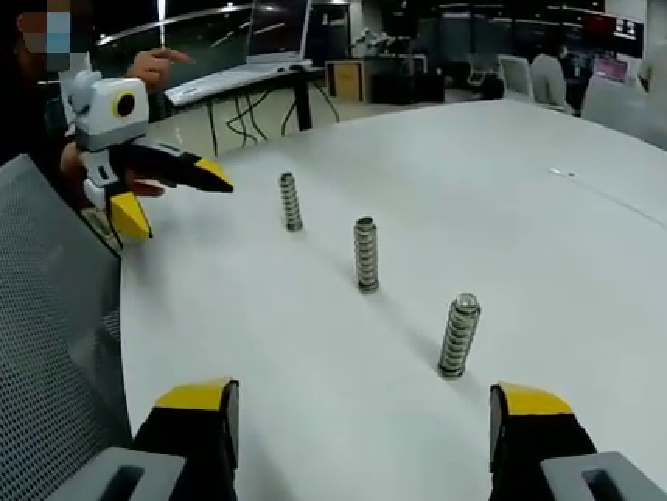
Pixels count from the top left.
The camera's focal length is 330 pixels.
Prompt: Along the viewing direction, how far away is the spot at pixel (580, 5)?
Response: The z-distance from the camera to the spot at pixel (580, 5) is 110.0 inches.

Prompt: Along the viewing direction, how far away is the spot at pixel (513, 266)?
Response: The z-distance from the camera to the spot at pixel (513, 266) is 9.9 inches.

Prompt: Along the viewing direction, how far away is the spot at pixel (150, 357)?
Response: The z-distance from the camera to the spot at pixel (150, 357) is 8.2 inches.

Prompt: Along the viewing direction, how far away is the spot at pixel (261, 223)?
Response: The z-distance from the camera to the spot at pixel (261, 223) is 14.0 inches.

Prompt: Along the viewing direction, how far away is the spot at pixel (485, 30)?
Response: The z-distance from the camera to the spot at pixel (485, 30) is 155.6 inches.

Prompt: Along the viewing direction, how far away is the spot at pixel (605, 249)?
Response: The z-distance from the camera to the spot at pixel (605, 249) is 9.9 inches.

Prompt: Give the 3D distance separating the spot at pixel (605, 249) and the spot at pixel (261, 223).
Response: The distance of the spot at pixel (605, 249) from the spot at pixel (261, 223) is about 14.6 inches.

